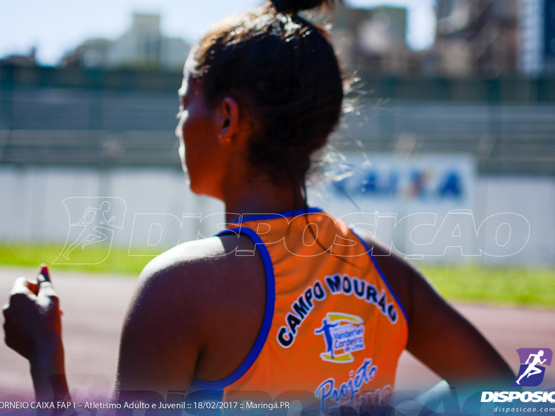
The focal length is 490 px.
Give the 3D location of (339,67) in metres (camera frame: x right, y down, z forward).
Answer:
(0.14, -0.33, 1.15)

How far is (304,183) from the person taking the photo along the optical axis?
116 cm

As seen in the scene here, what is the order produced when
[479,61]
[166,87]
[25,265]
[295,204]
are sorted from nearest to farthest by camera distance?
[295,204]
[25,265]
[166,87]
[479,61]

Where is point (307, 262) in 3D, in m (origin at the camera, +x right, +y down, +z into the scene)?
(0.06, 0.11, 1.02)

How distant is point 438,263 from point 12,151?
11.7m

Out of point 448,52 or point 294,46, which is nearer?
point 294,46

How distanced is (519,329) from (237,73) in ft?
18.6

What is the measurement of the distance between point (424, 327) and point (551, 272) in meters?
9.87

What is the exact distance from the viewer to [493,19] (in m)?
30.8

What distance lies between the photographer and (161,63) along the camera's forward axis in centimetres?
2277

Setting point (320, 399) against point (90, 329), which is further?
point (90, 329)

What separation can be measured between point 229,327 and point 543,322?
6265 millimetres

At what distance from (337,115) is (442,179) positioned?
37.4 ft

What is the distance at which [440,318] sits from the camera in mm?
1237

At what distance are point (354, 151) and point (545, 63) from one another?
20.5 meters

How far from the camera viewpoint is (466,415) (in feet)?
4.04

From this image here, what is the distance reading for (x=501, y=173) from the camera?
39.0 ft

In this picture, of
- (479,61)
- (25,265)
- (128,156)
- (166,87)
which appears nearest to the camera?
(25,265)

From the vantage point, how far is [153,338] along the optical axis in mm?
848

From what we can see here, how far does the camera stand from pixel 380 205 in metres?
12.0

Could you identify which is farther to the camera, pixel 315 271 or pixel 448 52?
pixel 448 52

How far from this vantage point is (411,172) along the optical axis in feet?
39.7

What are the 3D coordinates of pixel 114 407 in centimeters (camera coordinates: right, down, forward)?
(-28, 35, 87)
